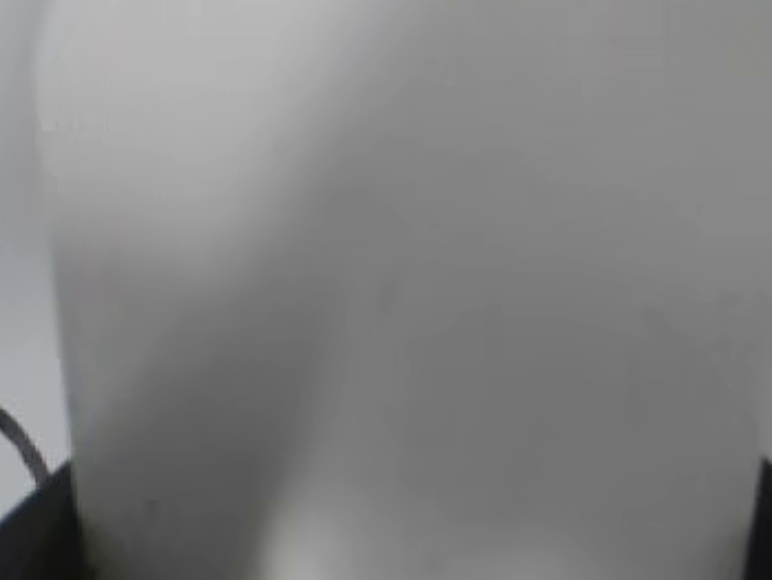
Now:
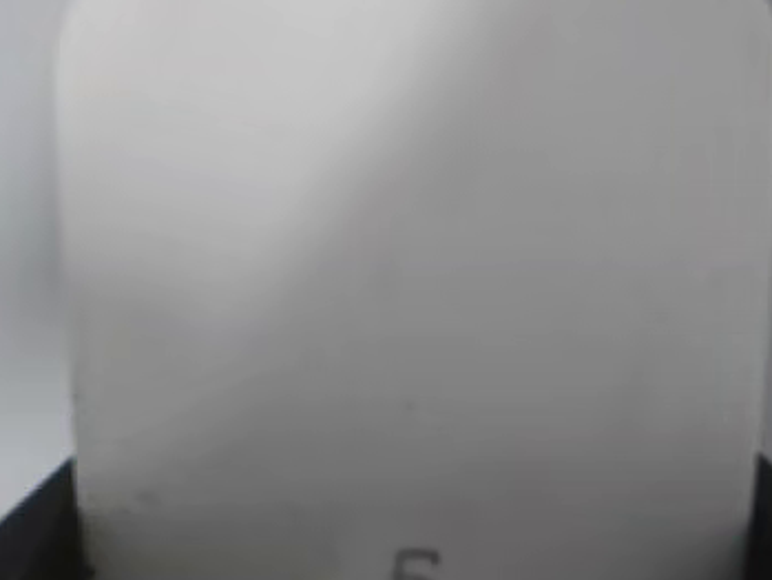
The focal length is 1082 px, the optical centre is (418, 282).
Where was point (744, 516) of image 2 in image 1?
on the gripper
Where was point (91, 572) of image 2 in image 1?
on the gripper
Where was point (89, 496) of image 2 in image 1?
on the gripper
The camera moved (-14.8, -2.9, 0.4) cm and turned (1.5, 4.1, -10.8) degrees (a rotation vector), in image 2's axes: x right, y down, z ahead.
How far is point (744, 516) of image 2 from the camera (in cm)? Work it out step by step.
In image 1: it moves with the camera, so can't triangulate
Estimated depth ≈ 10.0 cm
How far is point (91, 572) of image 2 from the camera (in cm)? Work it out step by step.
In image 1: it moves with the camera, so can't triangulate
Estimated depth ≈ 9.9 cm
